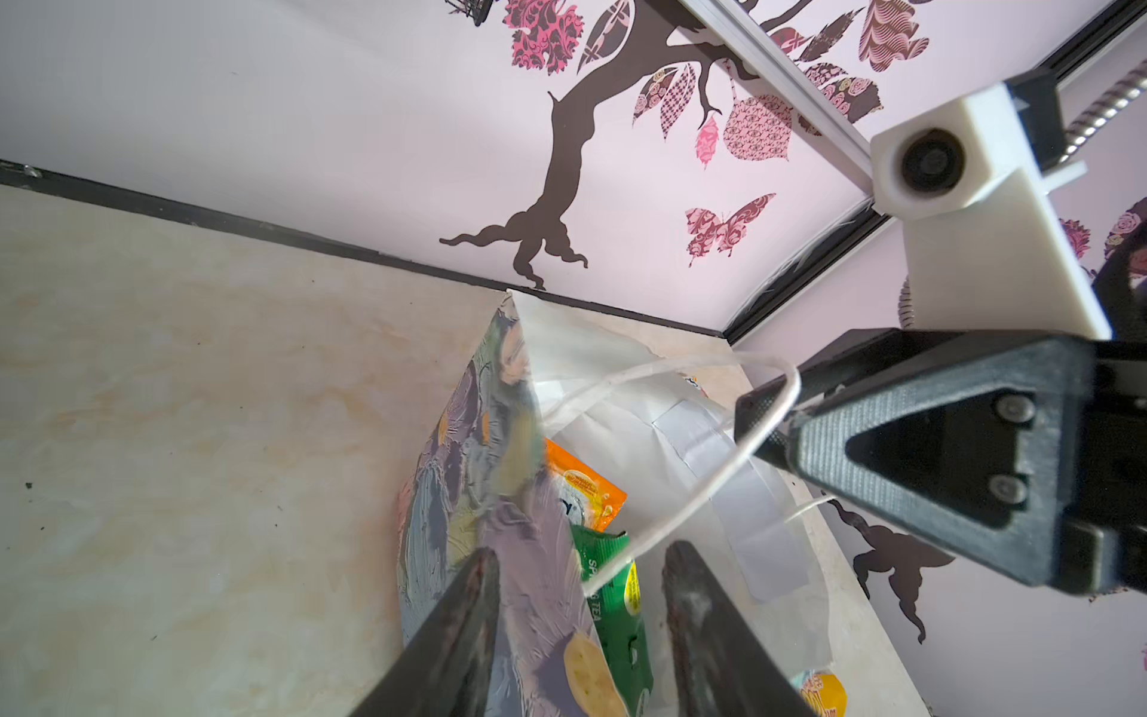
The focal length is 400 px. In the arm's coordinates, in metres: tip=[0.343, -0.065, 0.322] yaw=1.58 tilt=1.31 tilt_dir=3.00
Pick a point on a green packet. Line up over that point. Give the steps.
Green packet: at (615, 603)
Going straight down, the gripper lands: below the image
Error right in the image ≈ 0.097 m
Error up in the image ≈ 0.035 m
Image right, in the arm's axes = (cos(yaw), sin(yaw)) = (cos(1.58), sin(1.58)) = (-0.009, 1.000)
Image up, in the arm's axes = (-sin(yaw), cos(yaw)) = (-1.000, -0.009)
Move = error right * image right + error up * image up = 0.097 * (-0.009, 1.000) + 0.035 * (-1.000, -0.009) = (-0.036, 0.097) m
Target = tip + move = (0.343, -0.065) + (-0.036, 0.097) = (0.307, 0.032) m
Distance to move = sqrt((-0.036)^2 + 0.097^2) = 0.103 m
Already lined up (within 0.02 m)? 0.103 >= 0.02, so no
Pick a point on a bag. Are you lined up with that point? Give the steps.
Bag: at (480, 494)
Going straight down, the gripper lands: below the image
Error right in the image ≈ 0.002 m
Error up in the image ≈ 0.060 m
Image right, in the arm's axes = (cos(yaw), sin(yaw)) = (cos(1.58), sin(1.58)) = (-0.009, 1.000)
Image up, in the arm's axes = (-sin(yaw), cos(yaw)) = (-1.000, -0.009)
Move = error right * image right + error up * image up = 0.002 * (-0.009, 1.000) + 0.060 * (-1.000, -0.009) = (-0.060, 0.001) m
Target = tip + move = (0.343, -0.065) + (-0.060, 0.001) = (0.283, -0.064) m
Distance to move = sqrt((-0.060)^2 + 0.001^2) = 0.060 m
Lined up (within 0.02 m)? 0.060 >= 0.02, so no
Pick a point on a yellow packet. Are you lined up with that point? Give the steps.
Yellow packet: at (591, 499)
Going straight down, the gripper lands: below the image
Error right in the image ≈ 0.090 m
Error up in the image ≈ 0.095 m
Image right, in the arm's axes = (cos(yaw), sin(yaw)) = (cos(1.58), sin(1.58)) = (-0.009, 1.000)
Image up, in the arm's axes = (-sin(yaw), cos(yaw)) = (-1.000, -0.009)
Move = error right * image right + error up * image up = 0.090 * (-0.009, 1.000) + 0.095 * (-1.000, -0.009) = (-0.096, 0.089) m
Target = tip + move = (0.343, -0.065) + (-0.096, 0.089) = (0.247, 0.024) m
Distance to move = sqrt((-0.096)^2 + 0.089^2) = 0.131 m
Lined up (within 0.02 m)? 0.131 >= 0.02, so no
